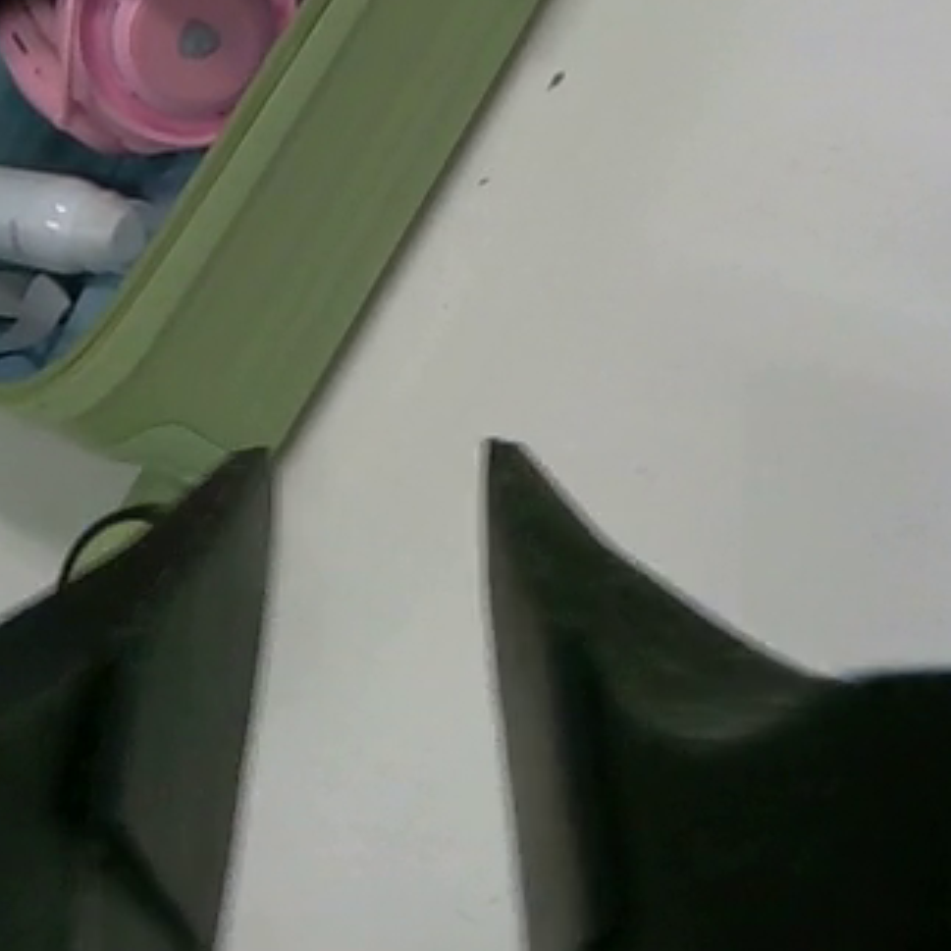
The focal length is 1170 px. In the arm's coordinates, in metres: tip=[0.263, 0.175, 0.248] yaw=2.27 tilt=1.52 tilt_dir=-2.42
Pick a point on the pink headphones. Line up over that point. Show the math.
Pink headphones: pixel (139, 63)
Going straight down, the gripper lands at: (793, 835)
Gap right in the image ≈ -0.179 m
Gap up in the image ≈ 0.292 m
Image right, in the arm's axes = (cos(yaw), sin(yaw)) = (cos(2.27), sin(2.27)) = (-0.644, 0.765)
Image up, in the arm's axes = (-sin(yaw), cos(yaw)) = (-0.765, -0.644)
Move = gap right × image right + gap up × image up = -0.179 × (-0.644, 0.765) + 0.292 × (-0.765, -0.644) = (-0.108, -0.325) m
Target = tip + move = (0.263, 0.175) + (-0.108, -0.325) = (0.155, -0.150) m
Length of the move = √((-0.108)² + (-0.325)²) = 0.342 m
Lined up before moving (within 0.02 m)? 0.342 ≥ 0.02, so no
